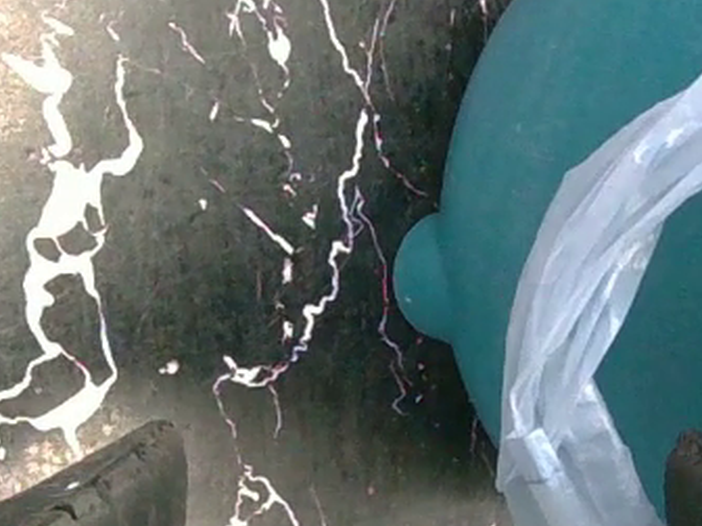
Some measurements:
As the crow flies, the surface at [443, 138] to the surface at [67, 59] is 0.104m.
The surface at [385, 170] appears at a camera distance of 0.248m.
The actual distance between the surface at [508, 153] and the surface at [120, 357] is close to 0.099m.
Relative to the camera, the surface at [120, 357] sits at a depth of 0.210m.
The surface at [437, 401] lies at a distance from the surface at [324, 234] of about 0.063m.
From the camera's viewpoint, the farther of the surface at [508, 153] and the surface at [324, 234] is the surface at [324, 234].
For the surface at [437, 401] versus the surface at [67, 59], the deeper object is the surface at [437, 401].
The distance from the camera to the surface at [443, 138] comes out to 0.259m.
